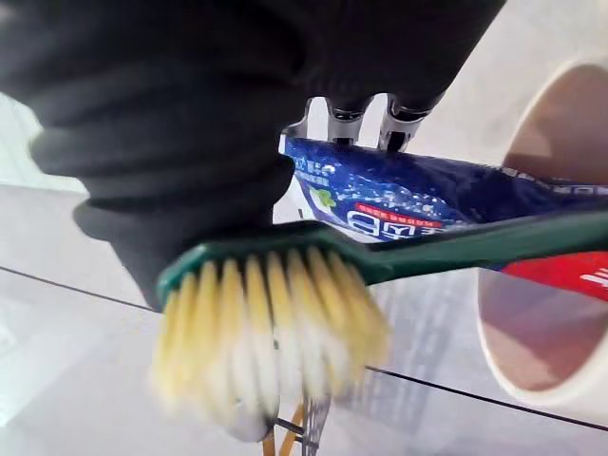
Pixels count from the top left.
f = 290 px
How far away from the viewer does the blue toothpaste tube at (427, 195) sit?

Roughly 11.0 centimetres from the viewpoint.

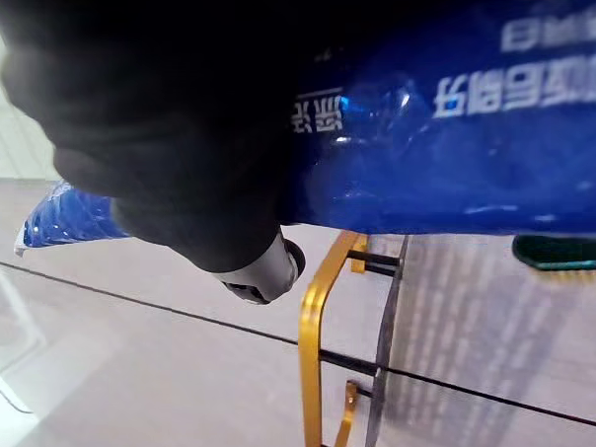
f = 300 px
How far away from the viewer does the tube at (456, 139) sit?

Roughly 5.4 centimetres from the viewpoint.

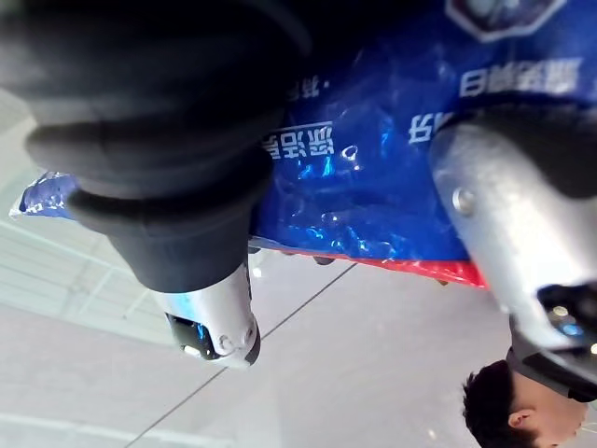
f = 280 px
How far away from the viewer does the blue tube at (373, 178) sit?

Roughly 6.4 centimetres from the viewpoint.

